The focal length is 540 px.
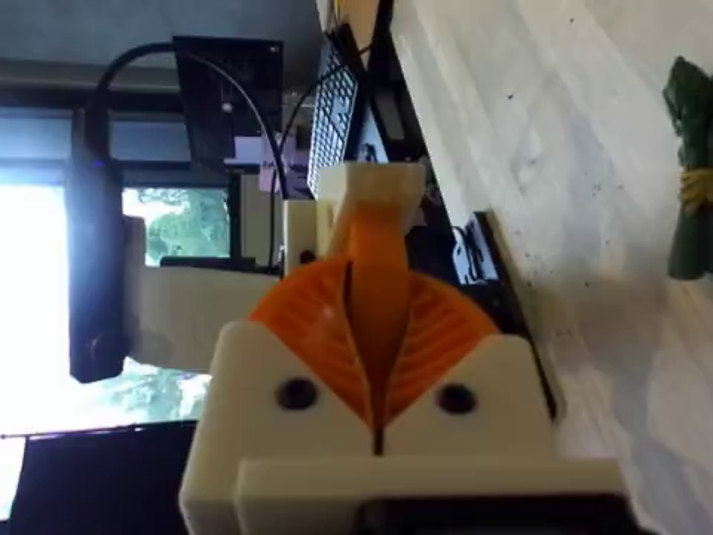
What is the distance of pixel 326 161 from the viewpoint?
1.16 meters

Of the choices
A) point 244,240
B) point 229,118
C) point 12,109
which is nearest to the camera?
point 229,118

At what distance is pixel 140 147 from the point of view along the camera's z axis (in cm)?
314.0

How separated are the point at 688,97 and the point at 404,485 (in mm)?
220

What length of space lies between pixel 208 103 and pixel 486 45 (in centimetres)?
192.4

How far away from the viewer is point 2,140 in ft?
9.25

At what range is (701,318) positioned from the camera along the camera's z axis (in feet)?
0.86

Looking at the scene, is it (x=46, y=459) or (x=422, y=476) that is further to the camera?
(x=46, y=459)

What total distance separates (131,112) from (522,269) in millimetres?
2997

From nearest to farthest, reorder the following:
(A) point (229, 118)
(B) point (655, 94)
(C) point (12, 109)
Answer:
1. (B) point (655, 94)
2. (A) point (229, 118)
3. (C) point (12, 109)

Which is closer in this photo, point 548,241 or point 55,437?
point 548,241

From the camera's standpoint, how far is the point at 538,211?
0.41m

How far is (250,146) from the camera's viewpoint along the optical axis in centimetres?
237.1

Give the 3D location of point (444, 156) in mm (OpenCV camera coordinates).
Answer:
(99, -124, 604)

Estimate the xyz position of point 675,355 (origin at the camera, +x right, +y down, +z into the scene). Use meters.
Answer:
(0.164, 0.045, 0.278)

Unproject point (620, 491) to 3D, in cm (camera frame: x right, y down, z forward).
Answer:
(5.1, 4.3, 10.5)

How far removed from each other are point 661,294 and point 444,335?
7.10 inches

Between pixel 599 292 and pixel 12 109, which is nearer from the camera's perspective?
pixel 599 292

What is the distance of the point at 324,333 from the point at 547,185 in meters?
0.29

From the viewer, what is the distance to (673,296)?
278 millimetres

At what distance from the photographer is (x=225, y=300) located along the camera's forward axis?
0.996ft

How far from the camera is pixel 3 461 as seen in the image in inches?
88.75

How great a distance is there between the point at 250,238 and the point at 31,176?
1.22 meters
